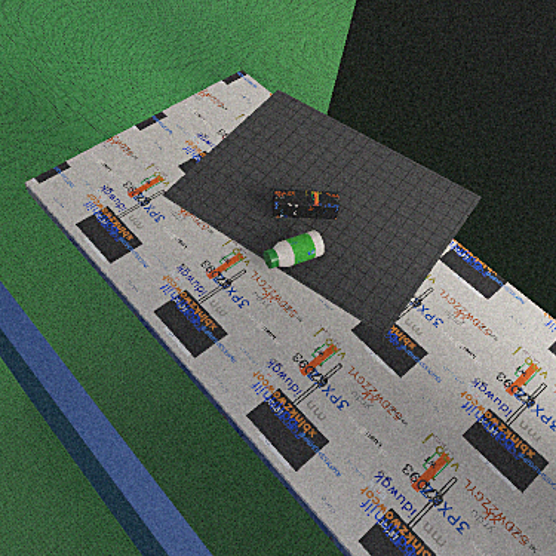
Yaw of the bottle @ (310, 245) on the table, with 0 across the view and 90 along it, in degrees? about 27 deg
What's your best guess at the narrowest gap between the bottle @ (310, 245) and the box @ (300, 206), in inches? about 2 inches
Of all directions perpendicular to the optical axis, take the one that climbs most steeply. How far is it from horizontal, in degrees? about 34 deg
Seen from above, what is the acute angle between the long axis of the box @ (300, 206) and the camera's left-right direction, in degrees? about 2 deg
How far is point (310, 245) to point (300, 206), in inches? about 3 inches
